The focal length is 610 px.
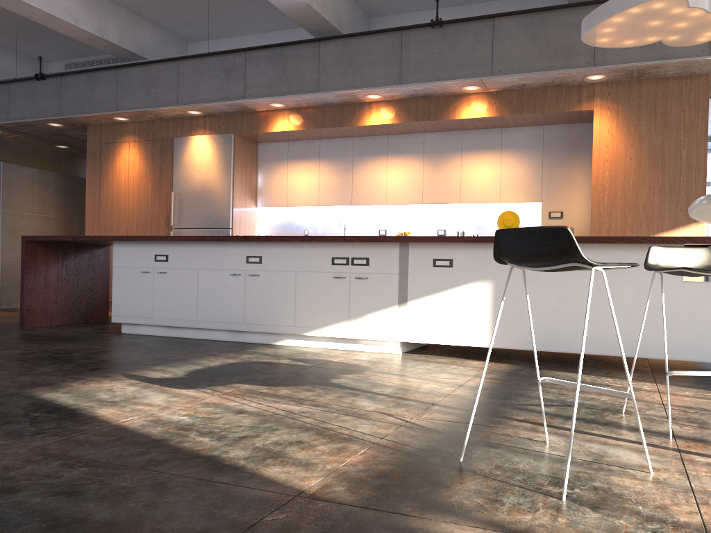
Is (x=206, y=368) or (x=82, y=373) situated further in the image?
(x=206, y=368)

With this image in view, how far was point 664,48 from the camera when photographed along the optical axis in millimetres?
5772

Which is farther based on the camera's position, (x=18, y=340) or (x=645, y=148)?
(x=645, y=148)

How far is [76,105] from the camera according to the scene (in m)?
8.42

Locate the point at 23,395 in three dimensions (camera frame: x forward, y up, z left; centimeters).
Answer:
(309, -58, 180)

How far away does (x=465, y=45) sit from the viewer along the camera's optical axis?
646cm

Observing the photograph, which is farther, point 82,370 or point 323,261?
point 323,261

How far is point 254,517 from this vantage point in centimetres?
165

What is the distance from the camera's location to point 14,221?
9174mm

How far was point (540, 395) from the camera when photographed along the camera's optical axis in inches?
94.8

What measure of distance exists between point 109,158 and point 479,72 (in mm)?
5525

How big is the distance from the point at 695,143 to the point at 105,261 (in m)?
6.65

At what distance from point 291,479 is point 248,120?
6.78 meters

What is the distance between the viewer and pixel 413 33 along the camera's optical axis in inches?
262

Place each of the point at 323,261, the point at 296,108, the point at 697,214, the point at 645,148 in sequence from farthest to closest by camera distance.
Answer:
the point at 296,108 > the point at 645,148 > the point at 323,261 > the point at 697,214

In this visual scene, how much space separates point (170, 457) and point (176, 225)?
6.69 metres

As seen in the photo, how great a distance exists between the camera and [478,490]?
190 cm

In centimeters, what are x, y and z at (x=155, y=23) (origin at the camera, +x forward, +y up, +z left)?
(832, 347, 307)

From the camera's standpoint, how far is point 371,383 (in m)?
3.68

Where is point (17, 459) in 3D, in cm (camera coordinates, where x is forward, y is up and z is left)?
(208, -61, 123)

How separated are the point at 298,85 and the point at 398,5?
1.67 m

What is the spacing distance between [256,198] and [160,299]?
3.03 metres

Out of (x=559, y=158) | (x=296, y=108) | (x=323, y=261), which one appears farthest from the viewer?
(x=296, y=108)
